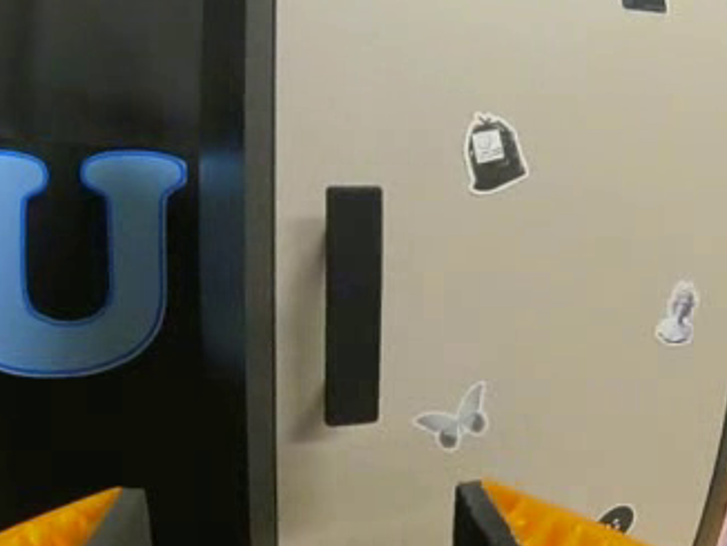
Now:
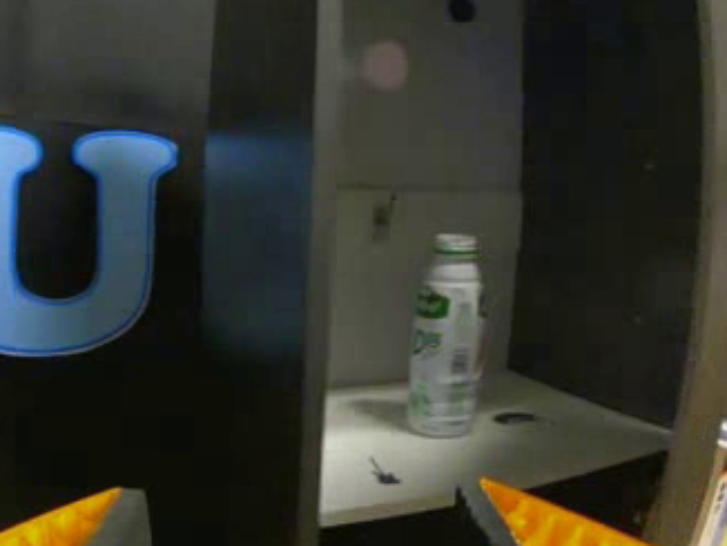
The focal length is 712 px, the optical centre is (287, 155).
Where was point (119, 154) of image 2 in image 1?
[127, 174]
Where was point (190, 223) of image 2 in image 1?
[191, 240]
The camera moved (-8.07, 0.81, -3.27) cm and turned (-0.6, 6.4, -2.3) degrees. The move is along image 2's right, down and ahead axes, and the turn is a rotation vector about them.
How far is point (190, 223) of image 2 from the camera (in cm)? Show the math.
Match in image 1: (191, 240)
Lens distortion: too large to triangulate
Depth by eye ~ 87.9 cm
